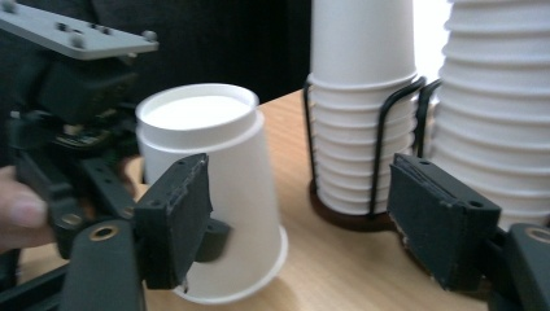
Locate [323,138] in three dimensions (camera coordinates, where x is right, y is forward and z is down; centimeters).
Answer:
(4.2, 24.3, -1.5)

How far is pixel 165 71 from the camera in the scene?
3.791 feet

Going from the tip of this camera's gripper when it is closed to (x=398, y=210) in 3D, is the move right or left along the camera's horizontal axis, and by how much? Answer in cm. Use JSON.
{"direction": "right", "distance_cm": 3.2}

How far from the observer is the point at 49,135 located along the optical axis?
0.143m

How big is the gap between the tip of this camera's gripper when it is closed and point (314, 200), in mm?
184

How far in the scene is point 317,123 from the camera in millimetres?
244

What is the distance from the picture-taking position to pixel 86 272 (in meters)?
0.055

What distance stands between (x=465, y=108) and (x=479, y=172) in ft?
0.130

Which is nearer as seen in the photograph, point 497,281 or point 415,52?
point 497,281

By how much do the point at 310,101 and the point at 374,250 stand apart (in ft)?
0.458

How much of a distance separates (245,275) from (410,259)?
13.6 cm

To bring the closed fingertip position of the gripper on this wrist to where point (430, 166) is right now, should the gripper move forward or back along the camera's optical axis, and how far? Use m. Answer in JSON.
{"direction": "back", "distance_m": 0.024}

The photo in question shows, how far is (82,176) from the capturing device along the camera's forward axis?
0.462ft

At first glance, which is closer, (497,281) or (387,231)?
(497,281)

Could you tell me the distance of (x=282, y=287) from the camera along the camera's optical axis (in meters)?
0.221

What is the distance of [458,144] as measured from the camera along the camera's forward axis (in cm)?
16.9

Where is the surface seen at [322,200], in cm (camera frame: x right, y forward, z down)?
(4.8, 28.2, 4.5)

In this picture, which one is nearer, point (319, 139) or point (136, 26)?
point (319, 139)

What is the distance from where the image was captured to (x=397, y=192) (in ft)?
0.305

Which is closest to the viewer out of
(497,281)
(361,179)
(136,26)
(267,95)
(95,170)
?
(497,281)

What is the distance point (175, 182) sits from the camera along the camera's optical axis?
80mm

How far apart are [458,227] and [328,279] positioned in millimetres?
175

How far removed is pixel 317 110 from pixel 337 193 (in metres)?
0.080

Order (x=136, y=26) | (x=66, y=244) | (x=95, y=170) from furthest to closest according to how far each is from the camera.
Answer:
(x=136, y=26) → (x=95, y=170) → (x=66, y=244)

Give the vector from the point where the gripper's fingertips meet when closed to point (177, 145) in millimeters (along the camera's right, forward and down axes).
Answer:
(-60, 36, -11)

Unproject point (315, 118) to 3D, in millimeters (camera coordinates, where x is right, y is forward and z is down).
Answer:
(36, 246, -32)

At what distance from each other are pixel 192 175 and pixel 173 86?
1.214 meters
